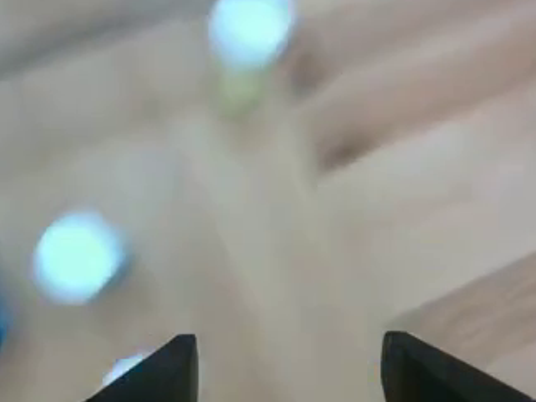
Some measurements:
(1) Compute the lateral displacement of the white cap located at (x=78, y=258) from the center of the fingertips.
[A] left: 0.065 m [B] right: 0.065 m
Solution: A
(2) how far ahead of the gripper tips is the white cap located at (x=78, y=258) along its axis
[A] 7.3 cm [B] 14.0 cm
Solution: A
